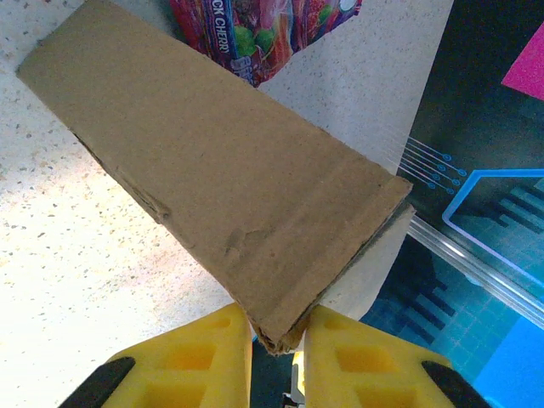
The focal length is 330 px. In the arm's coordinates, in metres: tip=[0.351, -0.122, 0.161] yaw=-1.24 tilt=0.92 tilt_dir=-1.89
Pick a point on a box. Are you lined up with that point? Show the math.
Box: pixel (230, 195)
Where the gripper would land, going straight down: (44, 93)
Error right in the picture ≈ 0.013 m
Error up in the picture ≈ 0.021 m (as if seen from straight overhead; perspective puts the point's pixel below the landing spot)
Picture right, in the arm's axes = (cos(yaw), sin(yaw)) = (cos(-1.24), sin(-1.24)) = (0.325, -0.946)
Picture up, in the arm's axes = (-sin(yaw), cos(yaw)) = (0.946, 0.325)
Move = error right · picture right + error up · picture up = 0.013 · (0.325, -0.946) + 0.021 · (0.946, 0.325) = (0.024, -0.005) m
Target = tip + move = (0.351, -0.122) + (0.024, -0.005) = (0.375, -0.127) m
Distance to move = √(0.024² + (-0.005)²) = 0.025 m
Lined up (within 0.02 m)? 0.025 ≥ 0.02, so no
